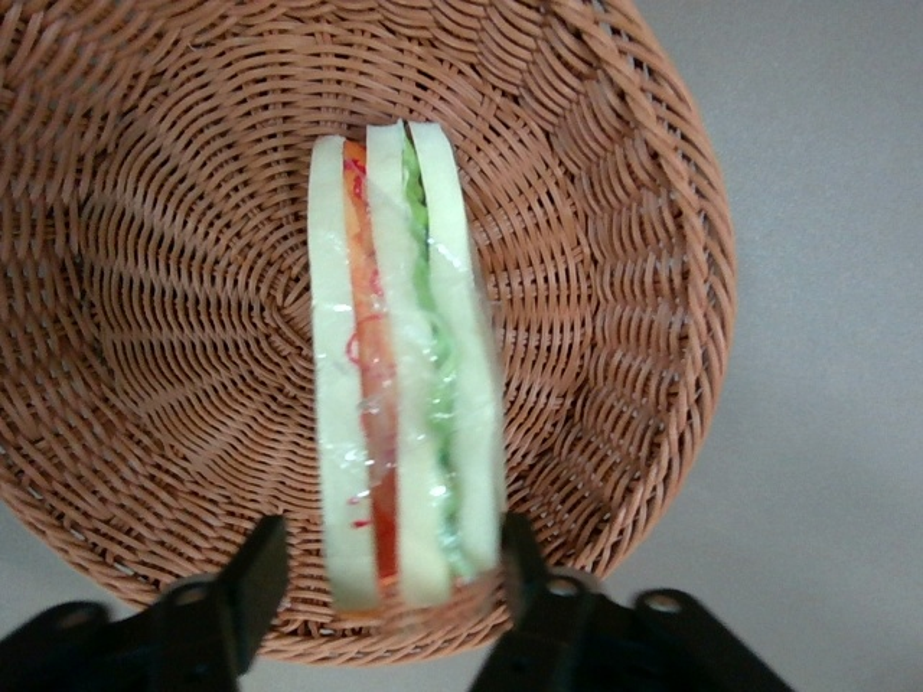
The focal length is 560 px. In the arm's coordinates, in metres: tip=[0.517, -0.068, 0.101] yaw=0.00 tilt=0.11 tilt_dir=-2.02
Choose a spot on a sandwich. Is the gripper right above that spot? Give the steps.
Sandwich: pixel (404, 346)
Going straight down, the gripper lands at: (424, 532)
Gap right in the picture ~ -0.004 m
Gap up in the picture ~ 0.055 m
Picture right, in the arm's axes = (cos(yaw), sin(yaw)) = (cos(0.00), sin(0.00)) = (1.000, 0.000)
Picture up, in the arm's axes = (-sin(yaw), cos(yaw)) = (0.000, 1.000)
Move = gap right * picture right + gap up * picture up = -0.004 * (1.000, 0.000) + 0.055 * (0.000, 1.000) = (-0.004, 0.055) m
Target = tip + move = (0.517, -0.068) + (-0.004, 0.055) = (0.513, -0.013) m
Distance to move = sqrt((-0.004)**2 + 0.055**2) = 0.055 m
Lined up (within 0.02 m)? 0.055 >= 0.02, so no
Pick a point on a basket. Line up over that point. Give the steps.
Basket: pixel (160, 289)
Going straight down, the gripper lands at: (424, 532)
Gap right in the picture ~ -0.119 m
Gap up in the picture ~ 0.059 m
Picture right, in the arm's axes = (cos(yaw), sin(yaw)) = (cos(0.00), sin(0.00)) = (1.000, 0.000)
Picture up, in the arm's axes = (-sin(yaw), cos(yaw)) = (0.000, 1.000)
Move = gap right * picture right + gap up * picture up = -0.119 * (1.000, 0.000) + 0.059 * (0.000, 1.000) = (-0.119, 0.059) m
Target = tip + move = (0.517, -0.068) + (-0.119, 0.059) = (0.398, -0.009) m
Distance to move = sqrt((-0.119)**2 + 0.059**2) = 0.133 m
Lined up to begin with (within 0.02 m)? 0.133 >= 0.02, so no
